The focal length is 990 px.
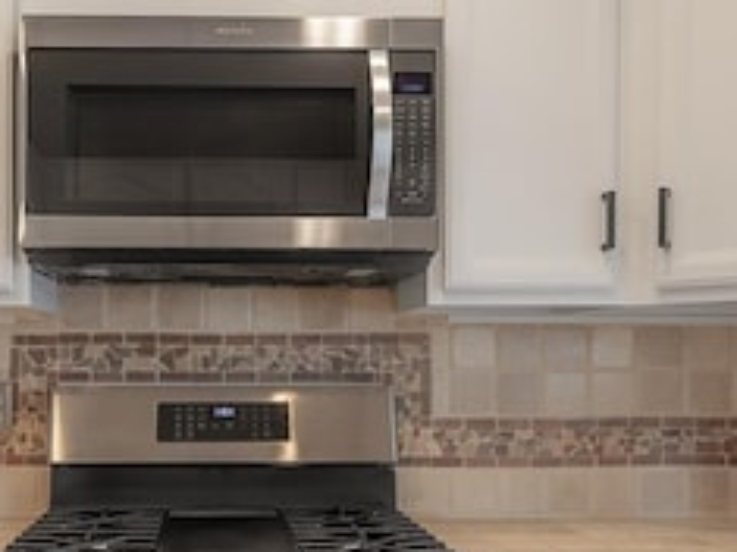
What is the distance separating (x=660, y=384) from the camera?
7.35 ft

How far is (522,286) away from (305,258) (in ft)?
1.30

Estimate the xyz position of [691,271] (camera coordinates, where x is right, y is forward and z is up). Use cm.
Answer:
(55, 183, 0)

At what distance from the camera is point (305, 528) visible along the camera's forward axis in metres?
1.81

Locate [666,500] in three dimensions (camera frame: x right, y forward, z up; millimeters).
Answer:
(637, 2212, -493)

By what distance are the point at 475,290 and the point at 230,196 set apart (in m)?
0.48

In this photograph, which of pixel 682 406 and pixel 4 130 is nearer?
pixel 4 130

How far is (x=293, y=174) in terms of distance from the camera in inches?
68.8

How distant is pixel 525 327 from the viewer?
7.22 feet

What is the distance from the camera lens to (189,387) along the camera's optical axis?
201cm

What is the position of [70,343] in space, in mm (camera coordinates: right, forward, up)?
(-637, 2055, -144)

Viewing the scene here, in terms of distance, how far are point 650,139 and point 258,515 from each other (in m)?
1.02

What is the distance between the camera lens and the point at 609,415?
87.4 inches

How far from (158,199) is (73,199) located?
0.14 meters

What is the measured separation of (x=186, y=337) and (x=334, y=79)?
0.65 meters

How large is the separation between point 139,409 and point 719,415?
4.12 ft

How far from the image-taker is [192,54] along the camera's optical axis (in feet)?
5.68

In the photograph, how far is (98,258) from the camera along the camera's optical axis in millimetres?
1776

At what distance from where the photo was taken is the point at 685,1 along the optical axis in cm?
187

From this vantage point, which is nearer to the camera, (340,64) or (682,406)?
(340,64)
